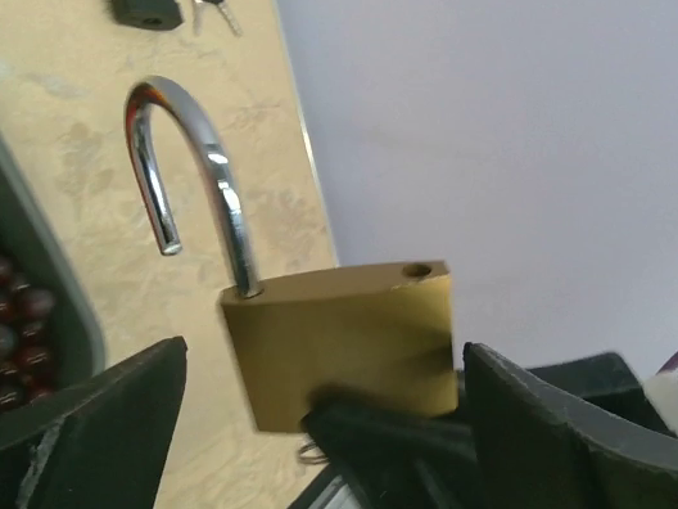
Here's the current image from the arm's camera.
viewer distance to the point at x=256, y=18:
0.560 m
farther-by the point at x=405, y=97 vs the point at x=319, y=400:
0.439 m
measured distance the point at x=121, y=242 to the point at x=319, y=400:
0.309 m
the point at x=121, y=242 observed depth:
0.403 m
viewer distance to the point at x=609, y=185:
0.501 m
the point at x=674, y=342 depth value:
0.506 m
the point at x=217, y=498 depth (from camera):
0.455 m
